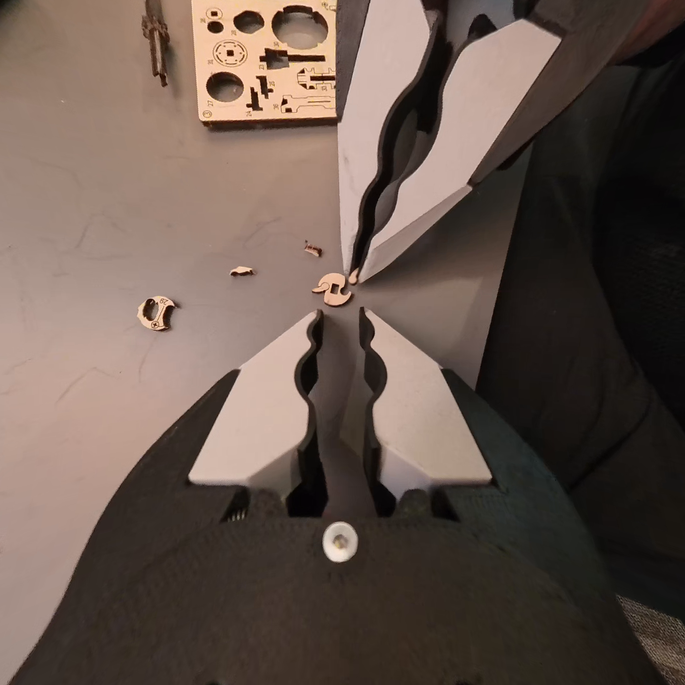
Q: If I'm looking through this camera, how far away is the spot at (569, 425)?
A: About 6.3 inches.
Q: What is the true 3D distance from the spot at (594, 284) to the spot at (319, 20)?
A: About 9.5 inches.
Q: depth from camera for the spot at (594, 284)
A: About 6.6 inches.
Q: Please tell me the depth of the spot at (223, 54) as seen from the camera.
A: About 6.8 inches.
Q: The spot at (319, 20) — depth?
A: About 7.4 inches.
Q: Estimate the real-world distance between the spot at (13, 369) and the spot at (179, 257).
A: About 3.7 inches.
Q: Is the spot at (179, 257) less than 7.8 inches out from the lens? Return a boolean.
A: True
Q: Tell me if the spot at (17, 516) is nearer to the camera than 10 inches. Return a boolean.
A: True
